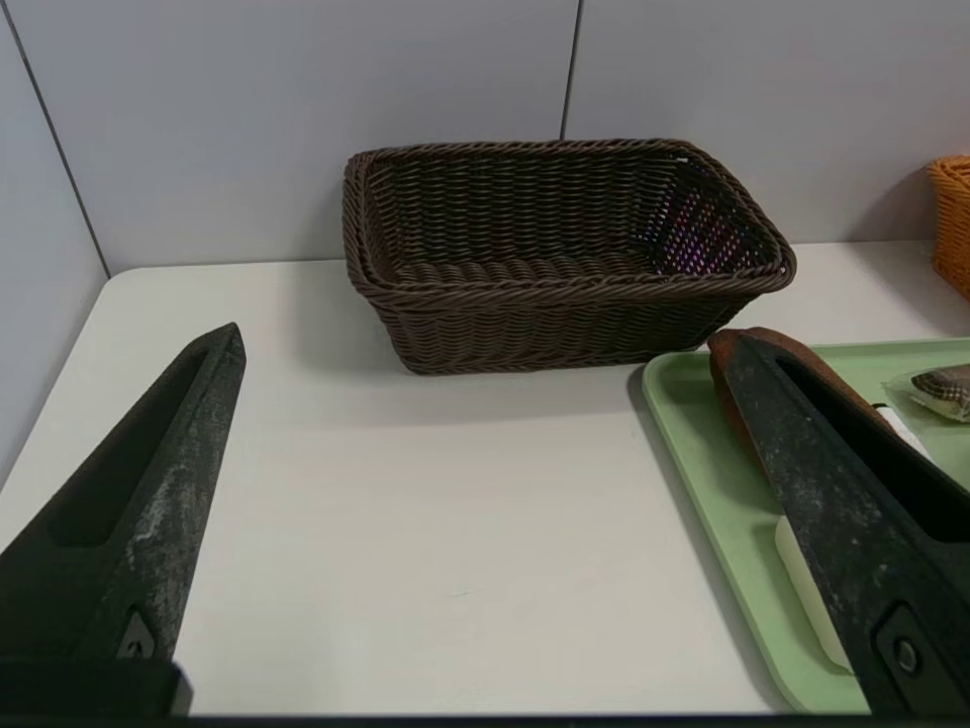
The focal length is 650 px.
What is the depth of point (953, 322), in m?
0.540
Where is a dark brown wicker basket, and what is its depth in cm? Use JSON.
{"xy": [549, 254], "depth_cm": 58.9}
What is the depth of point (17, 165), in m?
0.450
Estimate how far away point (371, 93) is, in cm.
50.7
